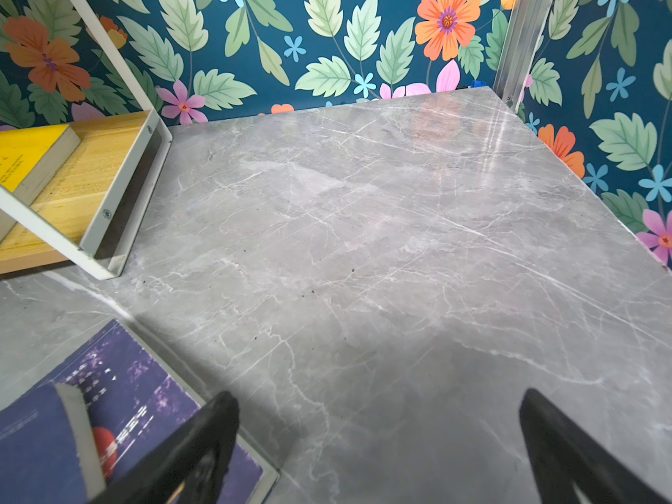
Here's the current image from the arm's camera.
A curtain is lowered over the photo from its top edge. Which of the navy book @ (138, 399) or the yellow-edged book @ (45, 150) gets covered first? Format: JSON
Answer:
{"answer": "the yellow-edged book"}
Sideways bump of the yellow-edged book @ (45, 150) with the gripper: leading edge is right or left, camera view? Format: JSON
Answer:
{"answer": "left"}
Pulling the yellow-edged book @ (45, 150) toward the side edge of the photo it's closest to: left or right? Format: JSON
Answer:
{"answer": "left"}
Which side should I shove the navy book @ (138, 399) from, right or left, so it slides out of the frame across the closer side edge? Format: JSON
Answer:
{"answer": "right"}
